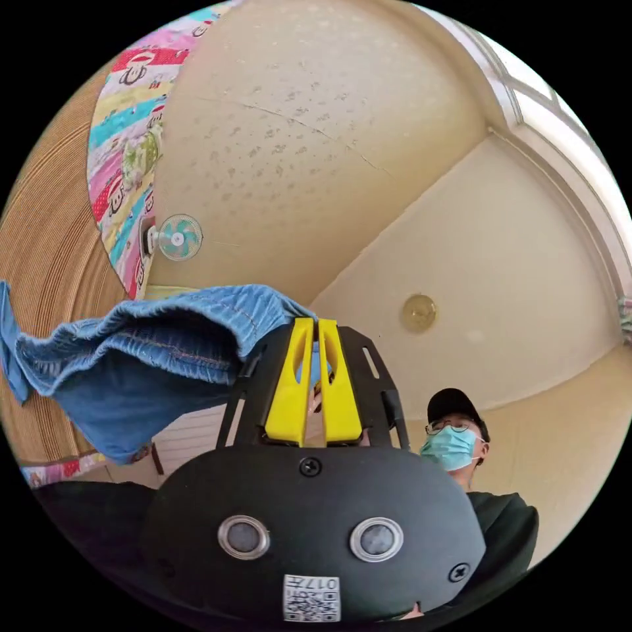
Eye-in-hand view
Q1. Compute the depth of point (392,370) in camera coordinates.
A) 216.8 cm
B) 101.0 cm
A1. A

